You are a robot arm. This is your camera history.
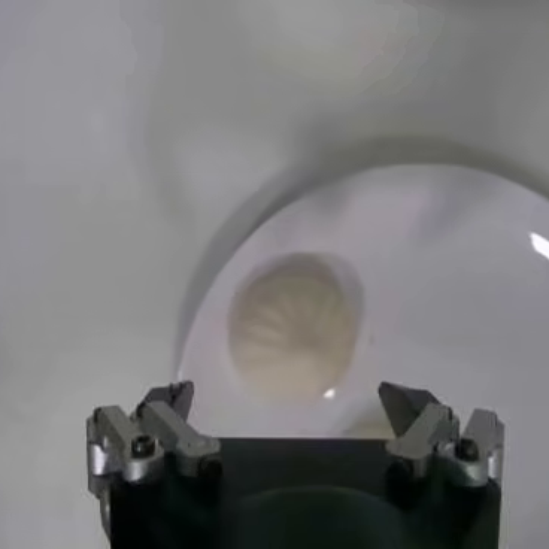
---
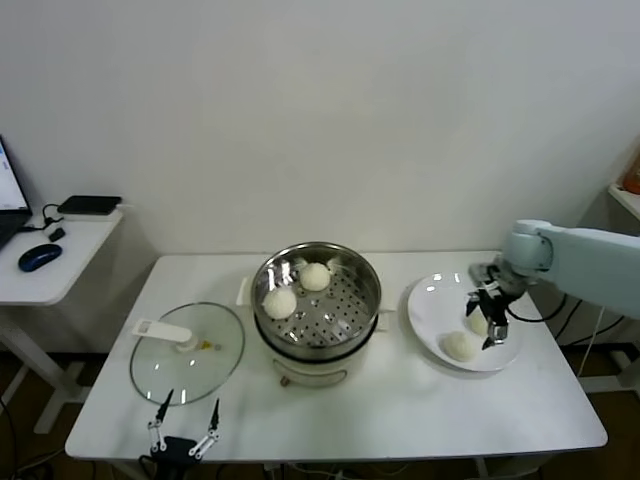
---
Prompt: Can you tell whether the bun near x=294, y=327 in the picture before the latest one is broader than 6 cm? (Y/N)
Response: Y

